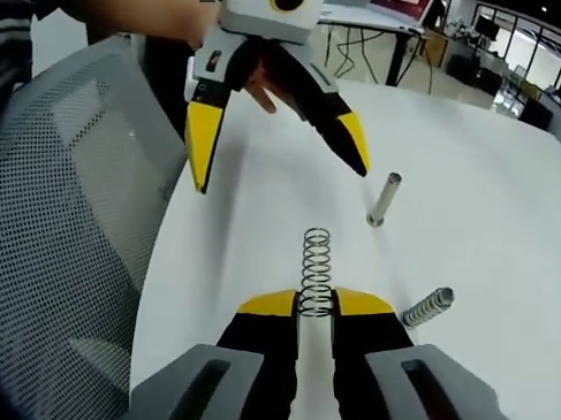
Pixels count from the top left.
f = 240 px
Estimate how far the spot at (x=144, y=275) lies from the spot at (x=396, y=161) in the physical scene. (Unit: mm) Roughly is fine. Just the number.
320
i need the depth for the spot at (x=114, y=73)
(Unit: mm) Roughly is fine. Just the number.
176
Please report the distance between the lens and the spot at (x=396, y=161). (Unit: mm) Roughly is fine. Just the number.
287
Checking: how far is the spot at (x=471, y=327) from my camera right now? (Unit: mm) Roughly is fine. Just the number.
144
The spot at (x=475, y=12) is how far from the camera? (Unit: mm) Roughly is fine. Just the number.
2391
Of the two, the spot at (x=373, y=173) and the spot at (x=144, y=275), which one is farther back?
spot at (x=373, y=173)
